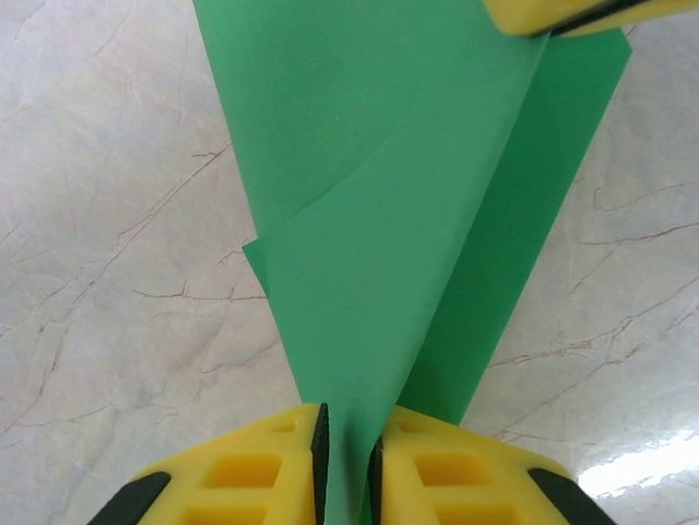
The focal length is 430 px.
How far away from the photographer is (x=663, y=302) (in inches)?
3.58

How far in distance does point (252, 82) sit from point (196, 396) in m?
0.09

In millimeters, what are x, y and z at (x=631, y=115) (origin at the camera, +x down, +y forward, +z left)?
(-33, 94, -64)

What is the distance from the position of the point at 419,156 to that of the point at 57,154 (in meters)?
0.11

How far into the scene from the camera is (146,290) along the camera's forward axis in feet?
0.40

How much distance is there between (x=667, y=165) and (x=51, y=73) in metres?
0.17

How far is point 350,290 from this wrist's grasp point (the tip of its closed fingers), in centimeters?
3.1

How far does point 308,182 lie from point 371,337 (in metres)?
0.04

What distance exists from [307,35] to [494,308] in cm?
8.4

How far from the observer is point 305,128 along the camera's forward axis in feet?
0.36

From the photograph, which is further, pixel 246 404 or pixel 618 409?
pixel 246 404

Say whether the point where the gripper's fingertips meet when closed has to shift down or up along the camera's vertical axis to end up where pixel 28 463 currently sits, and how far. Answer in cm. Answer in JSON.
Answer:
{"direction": "down", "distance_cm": 2.5}

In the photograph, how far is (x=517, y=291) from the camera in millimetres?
97

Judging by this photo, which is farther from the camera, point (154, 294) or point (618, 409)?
point (154, 294)

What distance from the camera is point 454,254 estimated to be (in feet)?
0.32

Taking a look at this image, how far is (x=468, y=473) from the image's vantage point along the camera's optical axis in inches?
2.71

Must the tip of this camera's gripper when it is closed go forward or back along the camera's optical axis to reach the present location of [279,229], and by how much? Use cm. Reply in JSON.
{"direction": "forward", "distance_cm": 1.9}

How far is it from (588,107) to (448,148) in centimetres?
3.1

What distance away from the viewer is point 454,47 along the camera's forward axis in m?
0.10

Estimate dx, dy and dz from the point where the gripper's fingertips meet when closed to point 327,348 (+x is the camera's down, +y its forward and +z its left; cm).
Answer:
(-1.5, 1.2, 0.5)

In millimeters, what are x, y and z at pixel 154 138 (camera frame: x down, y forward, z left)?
(-36, 124, 55)

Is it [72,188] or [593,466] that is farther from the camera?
[72,188]

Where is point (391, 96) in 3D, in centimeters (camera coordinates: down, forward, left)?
(-4.1, 10.6, -1.2)

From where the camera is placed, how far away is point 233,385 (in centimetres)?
11.4

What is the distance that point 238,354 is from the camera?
11.4cm
